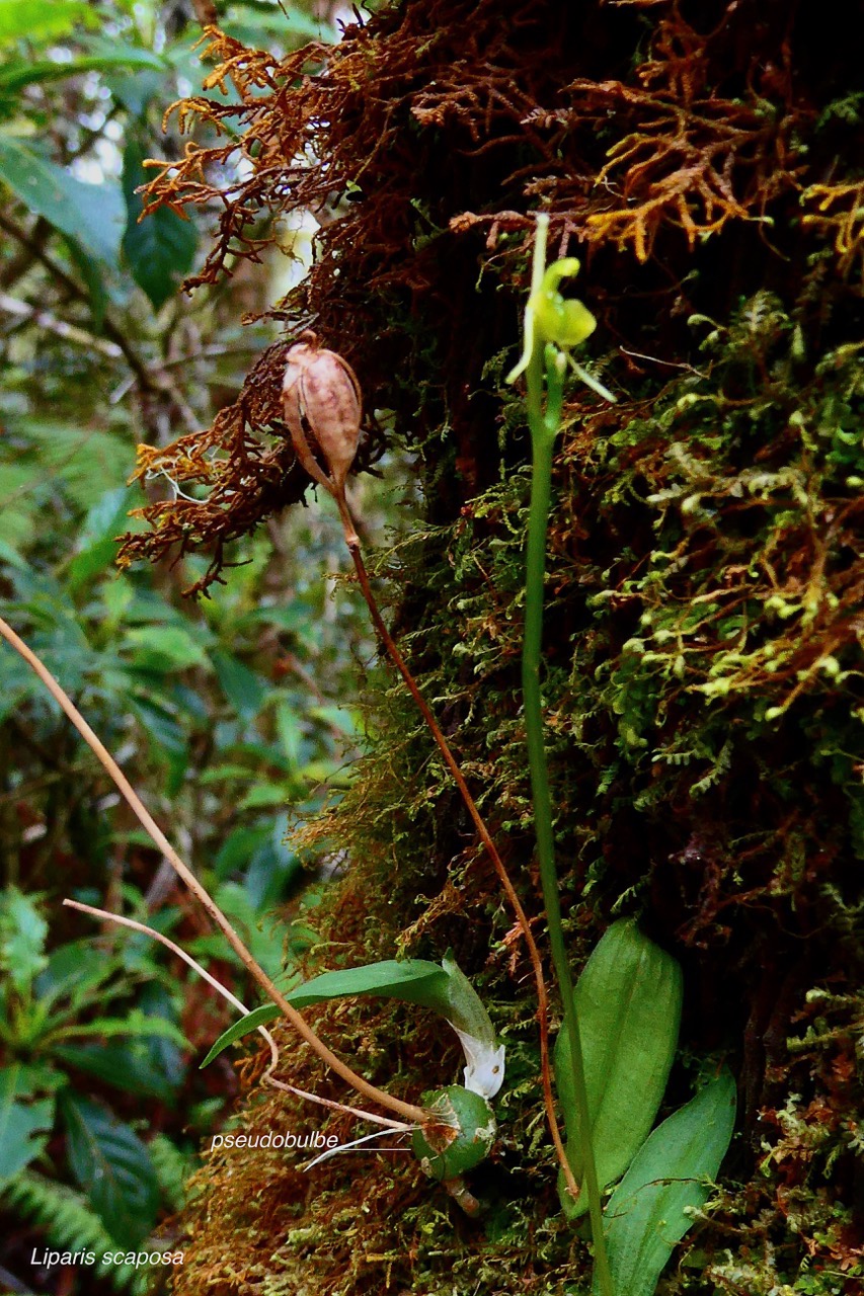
(1) Can you estimate how wide the dried pink seed capsule seen at column 322, row 410 actually is? In centimetres, please.
Solution: Just about 1cm.
(2) Would a ruler show the green pseudobulb seen at column 454, row 1132 as wider than 2cm? (Y/N)
Solution: N.
(3) Measure the broad green leaf seen at column 619, row 1051 for me, longest side. In centimetres, please.
Solution: Roughly 4cm at its longest.
(4) In actual size, not how it looks in the picture, is the green pseudobulb seen at column 454, row 1132 or the brown dried stalk seen at column 335, row 437 bigger?
Solution: That's the brown dried stalk.
(5) I need the length of the dried pink seed capsule seen at column 322, row 410. In centimetres, please.
Solution: Looks like 2cm.
(6) Need the curved dried stem seen at column 479, row 824's length. In centimetres, please.
Solution: Roughly 9cm.
(7) Checking: how far is the curved dried stem seen at column 479, row 824 from my camera right now? In centimetres, please.
Solution: Roughly 15cm.
